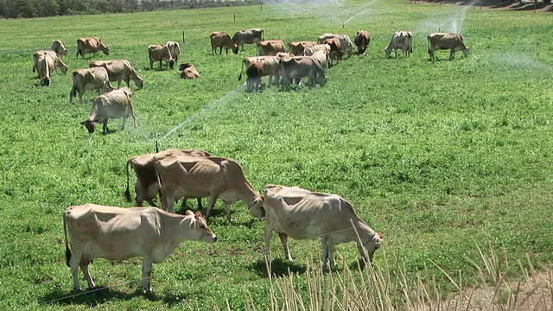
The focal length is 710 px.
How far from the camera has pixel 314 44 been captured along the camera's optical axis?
121ft

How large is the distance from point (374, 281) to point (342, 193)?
10.6 metres

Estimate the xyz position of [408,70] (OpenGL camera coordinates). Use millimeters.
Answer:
(5689, 3674, -30844)

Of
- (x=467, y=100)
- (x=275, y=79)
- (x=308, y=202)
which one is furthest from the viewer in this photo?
(x=275, y=79)

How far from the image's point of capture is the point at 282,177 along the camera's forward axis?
15.4 meters

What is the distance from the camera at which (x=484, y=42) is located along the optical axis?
127ft

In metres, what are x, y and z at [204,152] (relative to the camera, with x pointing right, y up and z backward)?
(-1.47, 0.06, -14.52)

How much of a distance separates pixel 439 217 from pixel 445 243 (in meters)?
1.42

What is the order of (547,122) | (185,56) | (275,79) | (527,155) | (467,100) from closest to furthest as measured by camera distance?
(527,155) < (547,122) < (467,100) < (275,79) < (185,56)

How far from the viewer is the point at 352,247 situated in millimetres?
11984

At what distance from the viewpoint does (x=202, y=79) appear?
31.3 m

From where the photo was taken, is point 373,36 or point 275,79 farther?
point 373,36

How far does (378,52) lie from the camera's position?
128 ft

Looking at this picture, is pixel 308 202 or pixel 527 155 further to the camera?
pixel 527 155

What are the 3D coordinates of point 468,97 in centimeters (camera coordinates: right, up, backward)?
(642, 195, -2386)

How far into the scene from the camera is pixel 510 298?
3.76 m

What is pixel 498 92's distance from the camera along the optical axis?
80.8 ft

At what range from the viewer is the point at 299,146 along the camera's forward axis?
59.8 ft

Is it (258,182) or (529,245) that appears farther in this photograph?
(258,182)

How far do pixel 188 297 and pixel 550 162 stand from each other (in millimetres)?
9757

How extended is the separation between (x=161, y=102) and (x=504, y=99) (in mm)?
11760

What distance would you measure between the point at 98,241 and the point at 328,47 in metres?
26.4

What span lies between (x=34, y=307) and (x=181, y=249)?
9.36 ft
